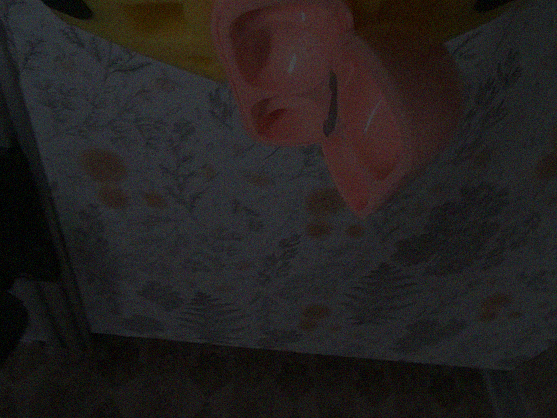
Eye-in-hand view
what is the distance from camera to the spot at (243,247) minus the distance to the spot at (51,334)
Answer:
Estimated -163 mm.
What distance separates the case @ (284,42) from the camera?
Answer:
Looks like 68 mm.
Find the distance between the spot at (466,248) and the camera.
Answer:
I'd say 442 mm.
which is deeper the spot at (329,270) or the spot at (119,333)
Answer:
The more distant is the spot at (119,333).
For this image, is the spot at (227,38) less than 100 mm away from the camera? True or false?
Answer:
true
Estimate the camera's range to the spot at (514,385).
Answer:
Approximately 731 mm.
